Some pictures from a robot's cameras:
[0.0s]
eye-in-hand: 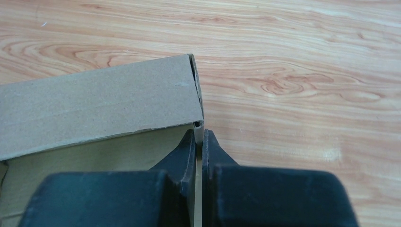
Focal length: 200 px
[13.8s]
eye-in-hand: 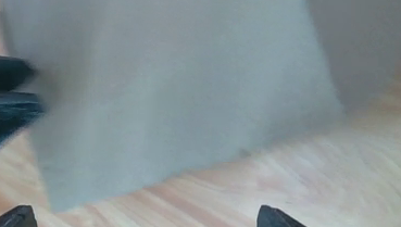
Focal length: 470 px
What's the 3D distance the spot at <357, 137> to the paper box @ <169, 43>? 9.3 centimeters
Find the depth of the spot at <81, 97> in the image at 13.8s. 23.3 centimeters
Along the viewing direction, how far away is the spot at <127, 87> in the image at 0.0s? 11.7 centimeters
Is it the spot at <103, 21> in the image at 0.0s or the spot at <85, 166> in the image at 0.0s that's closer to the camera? the spot at <85, 166> in the image at 0.0s
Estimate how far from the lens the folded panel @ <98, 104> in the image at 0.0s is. 11.1 centimeters
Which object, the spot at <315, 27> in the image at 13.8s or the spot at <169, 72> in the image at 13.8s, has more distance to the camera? the spot at <169, 72> in the image at 13.8s
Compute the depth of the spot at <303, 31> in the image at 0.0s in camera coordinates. 24.2 centimeters
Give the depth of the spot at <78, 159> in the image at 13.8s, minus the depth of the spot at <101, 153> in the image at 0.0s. 5.6 centimeters
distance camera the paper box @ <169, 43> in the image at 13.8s 19.9 centimeters
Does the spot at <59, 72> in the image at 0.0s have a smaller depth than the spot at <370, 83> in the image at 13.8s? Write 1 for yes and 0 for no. 0
